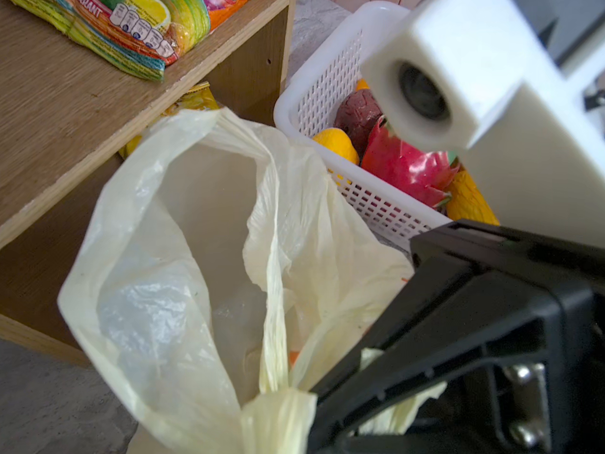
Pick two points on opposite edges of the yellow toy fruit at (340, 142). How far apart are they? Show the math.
True span ≈ 4.6 cm
Opposite edges: (321, 131), (357, 153)
Span in pixels = √((357 - 321)² + (153 - 131)²) = 42 px
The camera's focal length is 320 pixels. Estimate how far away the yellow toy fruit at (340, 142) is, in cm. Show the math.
Distance = focal length × true span / span in pixels = 320 × 4.6 / 42 = 35.0 cm
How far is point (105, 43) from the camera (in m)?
0.20
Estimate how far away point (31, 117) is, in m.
0.18
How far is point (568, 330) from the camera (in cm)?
8.0
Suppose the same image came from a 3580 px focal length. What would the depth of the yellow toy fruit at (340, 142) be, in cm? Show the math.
Distance = focal length × true span / span in pixels = 3580 × 4.6 / 42 = 392.1 cm
